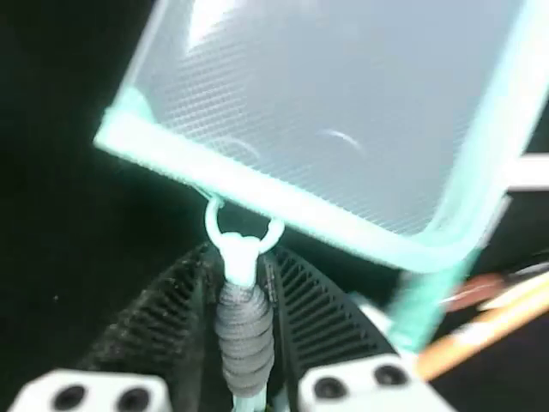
Quick sanity check: the spot at (398, 117) more than 0.1 meters out from the camera?
yes
Quick sanity check: the spot at (398, 150) more than 0.2 meters out from the camera?
no
Quick sanity check: the spot at (404, 279) more than 0.088 meters out from the camera?
yes
Quick sanity check: the spot at (173, 187) more than 0.09 meters out from the camera?
yes
Quick sanity check: the spot at (133, 172) more than 0.066 meters out from the camera?
yes
